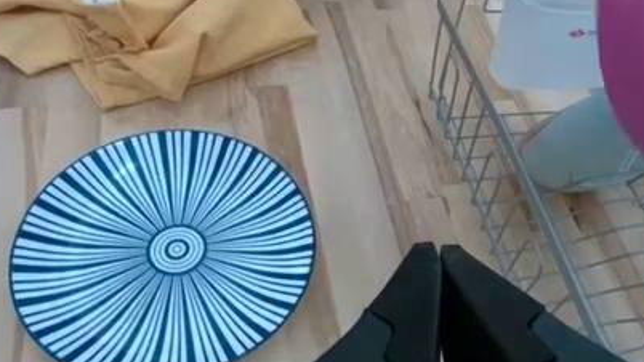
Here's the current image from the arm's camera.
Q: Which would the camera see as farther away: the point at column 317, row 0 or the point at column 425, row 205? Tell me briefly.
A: The farther one is the point at column 317, row 0.
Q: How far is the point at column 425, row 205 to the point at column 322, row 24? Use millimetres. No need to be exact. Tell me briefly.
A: Roughly 271 mm.
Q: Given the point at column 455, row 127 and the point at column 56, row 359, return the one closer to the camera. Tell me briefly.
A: The point at column 56, row 359 is nearer the lens.
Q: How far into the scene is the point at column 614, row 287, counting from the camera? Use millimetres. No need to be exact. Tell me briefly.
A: It's roughly 469 mm from the lens.
